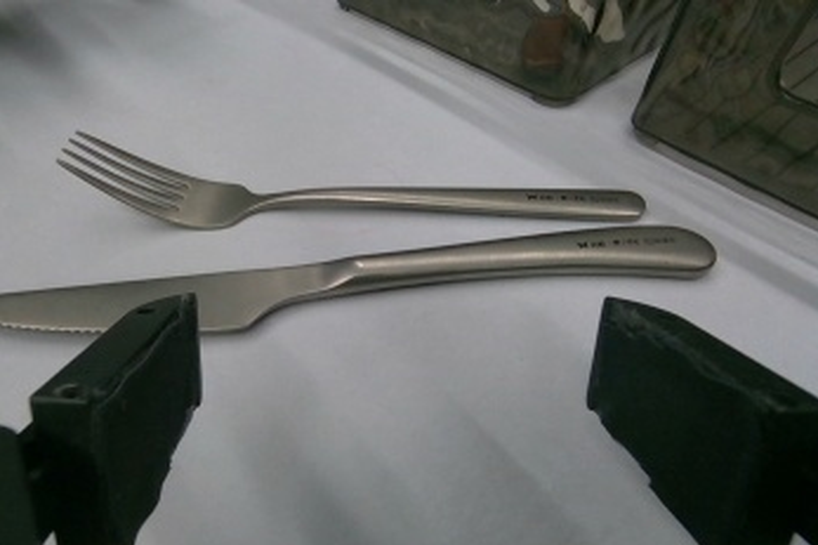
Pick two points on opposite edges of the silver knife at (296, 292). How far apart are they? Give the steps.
Physical span: about 20.7 cm
Edge pixels: (1, 325), (711, 247)
Apparent span = sqrt((711 - 1)^2 + (325 - 247)^2) = 714 px
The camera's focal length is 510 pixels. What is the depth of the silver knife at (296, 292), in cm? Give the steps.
Depth = focal length * physical span / apparent span = 510 * 20.7 / 714 = 14.8 cm
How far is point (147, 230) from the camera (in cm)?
17.7
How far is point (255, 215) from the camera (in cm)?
17.7
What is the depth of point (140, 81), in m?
0.244
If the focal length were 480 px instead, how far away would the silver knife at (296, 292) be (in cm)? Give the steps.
Depth = focal length * physical span / apparent span = 480 * 20.7 / 714 = 13.9 cm
